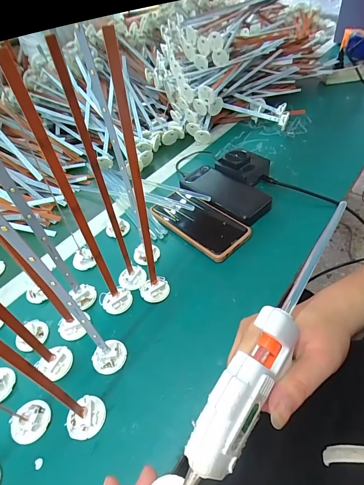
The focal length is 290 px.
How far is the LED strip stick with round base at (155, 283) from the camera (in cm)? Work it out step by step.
Edge pixels: (113, 26), (153, 303)
Real size ≈ 28.4 cm
Apparent size = √((153 - 113)² + (303 - 26)²) = 280 px
Depth = focal length × real size / apparent size = 290 × 28.4 / 280 = 29.4 cm
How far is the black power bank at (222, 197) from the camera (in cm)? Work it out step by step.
Edge pixels: (192, 172), (264, 214)
Real size ≈ 14.8 cm
Apparent size = √((264 - 192)² + (214 - 172)²) = 83 px
Depth = focal length × real size / apparent size = 290 × 14.8 / 83 = 51.7 cm
